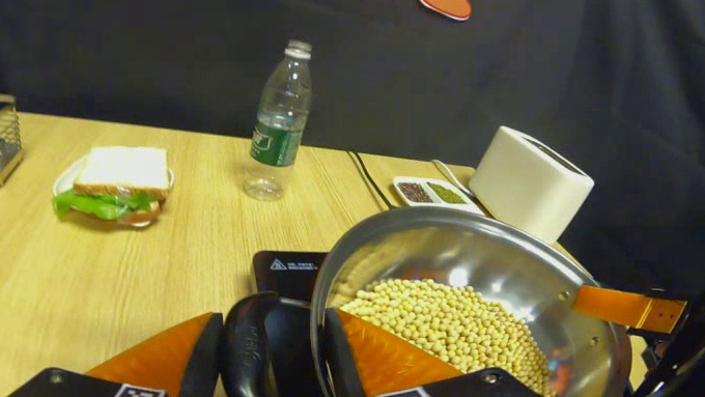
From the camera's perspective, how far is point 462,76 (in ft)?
2.058

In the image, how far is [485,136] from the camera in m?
0.734

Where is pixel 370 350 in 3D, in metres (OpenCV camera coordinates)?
(0.010, 0.064, 0.112)

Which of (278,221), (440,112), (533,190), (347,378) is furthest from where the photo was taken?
(440,112)

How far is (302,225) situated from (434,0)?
1.720 feet

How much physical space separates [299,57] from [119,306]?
0.340 meters

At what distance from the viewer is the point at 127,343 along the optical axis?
0.634ft

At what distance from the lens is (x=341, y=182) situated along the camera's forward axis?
0.531 meters

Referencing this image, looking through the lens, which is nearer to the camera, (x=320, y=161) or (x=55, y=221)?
(x=55, y=221)

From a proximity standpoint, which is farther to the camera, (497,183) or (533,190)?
(497,183)

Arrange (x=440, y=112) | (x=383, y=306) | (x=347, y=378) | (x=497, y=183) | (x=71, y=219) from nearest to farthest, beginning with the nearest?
(x=347, y=378), (x=383, y=306), (x=71, y=219), (x=497, y=183), (x=440, y=112)

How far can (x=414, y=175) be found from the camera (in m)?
0.630

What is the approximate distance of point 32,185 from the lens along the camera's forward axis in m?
0.268

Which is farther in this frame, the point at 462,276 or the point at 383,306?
the point at 462,276

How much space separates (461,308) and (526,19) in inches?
27.88

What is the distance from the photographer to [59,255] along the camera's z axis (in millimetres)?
223

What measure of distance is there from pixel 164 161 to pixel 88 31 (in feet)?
1.192

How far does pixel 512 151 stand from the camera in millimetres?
510

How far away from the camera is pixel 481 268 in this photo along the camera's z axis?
0.282 m

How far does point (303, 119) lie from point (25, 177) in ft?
1.255

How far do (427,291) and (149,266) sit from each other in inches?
9.91

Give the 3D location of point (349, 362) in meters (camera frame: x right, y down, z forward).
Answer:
(0.003, 0.065, 0.104)

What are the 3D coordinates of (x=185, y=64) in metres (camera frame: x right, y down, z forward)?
(-0.287, -0.265, 0.481)
